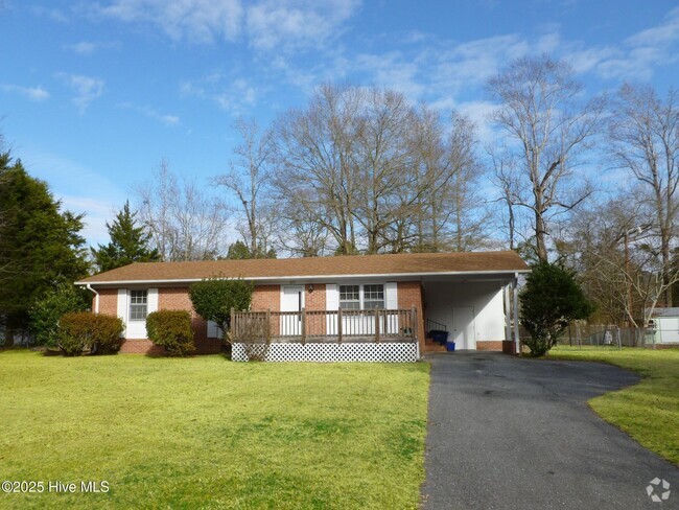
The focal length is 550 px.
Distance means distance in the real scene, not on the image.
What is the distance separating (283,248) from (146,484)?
31914 mm

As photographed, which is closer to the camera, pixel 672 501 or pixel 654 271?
pixel 672 501

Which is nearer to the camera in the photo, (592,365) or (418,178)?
(592,365)

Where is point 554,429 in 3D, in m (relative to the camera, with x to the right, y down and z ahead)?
(3.02, 2.45, 7.71)

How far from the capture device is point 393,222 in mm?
33938

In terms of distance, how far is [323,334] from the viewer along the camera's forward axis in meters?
17.8

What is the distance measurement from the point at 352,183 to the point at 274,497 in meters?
30.3

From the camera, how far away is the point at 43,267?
2717 cm

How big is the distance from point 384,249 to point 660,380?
2290cm

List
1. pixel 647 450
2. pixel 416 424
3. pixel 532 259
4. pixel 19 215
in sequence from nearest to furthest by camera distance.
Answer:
pixel 647 450 → pixel 416 424 → pixel 19 215 → pixel 532 259

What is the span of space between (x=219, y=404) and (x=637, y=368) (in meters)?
12.3

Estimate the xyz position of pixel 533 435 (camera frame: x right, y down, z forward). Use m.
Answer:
(2.60, 2.42, 7.35)

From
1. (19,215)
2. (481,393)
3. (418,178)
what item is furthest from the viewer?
(418,178)

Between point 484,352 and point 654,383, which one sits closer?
point 654,383

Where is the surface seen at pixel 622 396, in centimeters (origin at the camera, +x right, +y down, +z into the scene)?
(539, 270, 1046)

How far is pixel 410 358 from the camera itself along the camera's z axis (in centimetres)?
1698

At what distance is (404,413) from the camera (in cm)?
880

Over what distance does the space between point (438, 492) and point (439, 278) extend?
15.8 m

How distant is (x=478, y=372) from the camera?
46.8 feet

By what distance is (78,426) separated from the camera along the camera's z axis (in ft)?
25.5

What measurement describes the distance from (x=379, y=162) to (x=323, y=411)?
26.8 meters

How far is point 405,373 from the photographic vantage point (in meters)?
13.9

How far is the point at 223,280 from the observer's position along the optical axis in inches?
743
